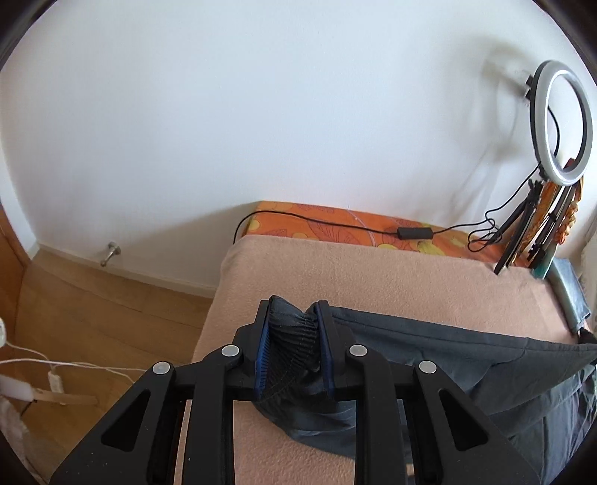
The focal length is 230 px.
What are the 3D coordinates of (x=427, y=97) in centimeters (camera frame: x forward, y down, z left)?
(23.5, -21.5, -19.0)

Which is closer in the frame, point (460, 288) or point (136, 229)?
point (460, 288)

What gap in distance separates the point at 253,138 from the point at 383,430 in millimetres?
350

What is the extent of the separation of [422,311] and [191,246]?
0.458 m

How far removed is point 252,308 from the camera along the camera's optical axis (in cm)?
23.3

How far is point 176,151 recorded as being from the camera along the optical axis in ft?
1.057

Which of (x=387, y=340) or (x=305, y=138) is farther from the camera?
(x=305, y=138)

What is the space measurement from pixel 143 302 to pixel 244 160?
0.503 metres

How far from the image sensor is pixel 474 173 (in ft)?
0.996

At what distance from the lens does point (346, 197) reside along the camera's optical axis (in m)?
0.373

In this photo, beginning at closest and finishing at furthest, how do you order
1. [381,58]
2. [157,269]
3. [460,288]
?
[381,58] → [460,288] → [157,269]

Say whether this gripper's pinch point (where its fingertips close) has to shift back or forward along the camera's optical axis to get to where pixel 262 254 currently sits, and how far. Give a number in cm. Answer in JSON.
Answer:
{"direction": "forward", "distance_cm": 16.0}

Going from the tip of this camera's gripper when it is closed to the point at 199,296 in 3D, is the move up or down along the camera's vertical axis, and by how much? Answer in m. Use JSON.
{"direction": "down", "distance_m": 0.101}

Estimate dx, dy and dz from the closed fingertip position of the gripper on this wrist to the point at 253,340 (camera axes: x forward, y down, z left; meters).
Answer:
(-0.043, 0.003, 0.017)

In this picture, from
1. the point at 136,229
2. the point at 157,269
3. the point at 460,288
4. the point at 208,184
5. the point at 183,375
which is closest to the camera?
the point at 183,375

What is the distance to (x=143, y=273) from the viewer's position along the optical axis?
0.566m

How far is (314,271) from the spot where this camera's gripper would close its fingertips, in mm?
148

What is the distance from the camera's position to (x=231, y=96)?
10.32 inches

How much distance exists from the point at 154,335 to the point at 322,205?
0.519m

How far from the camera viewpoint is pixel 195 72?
230 mm

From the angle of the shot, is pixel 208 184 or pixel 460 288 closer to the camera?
pixel 460 288

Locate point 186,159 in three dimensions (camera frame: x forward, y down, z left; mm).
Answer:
(334, -148, 181)

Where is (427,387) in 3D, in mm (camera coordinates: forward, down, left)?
(54, 44, -42)

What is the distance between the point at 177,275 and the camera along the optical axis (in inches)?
21.96

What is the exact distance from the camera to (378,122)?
277mm

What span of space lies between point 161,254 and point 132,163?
0.805 ft

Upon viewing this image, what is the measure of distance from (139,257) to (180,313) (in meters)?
0.188
